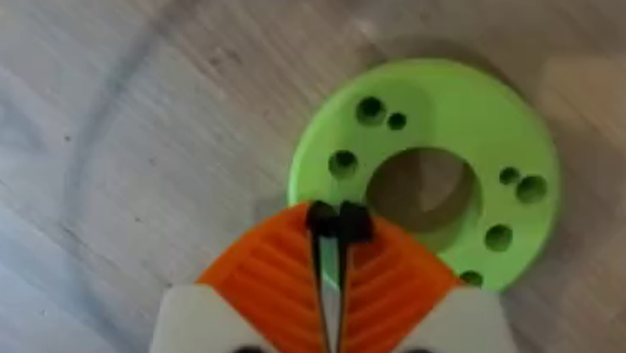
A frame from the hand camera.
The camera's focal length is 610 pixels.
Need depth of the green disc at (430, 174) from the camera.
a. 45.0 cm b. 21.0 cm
b
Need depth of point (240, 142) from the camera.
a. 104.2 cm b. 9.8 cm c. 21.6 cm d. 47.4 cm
c
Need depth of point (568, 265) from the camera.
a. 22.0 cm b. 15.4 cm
a
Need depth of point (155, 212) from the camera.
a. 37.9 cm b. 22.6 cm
b
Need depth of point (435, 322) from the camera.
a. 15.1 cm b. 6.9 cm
a
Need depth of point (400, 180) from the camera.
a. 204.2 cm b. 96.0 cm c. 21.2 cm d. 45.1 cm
c
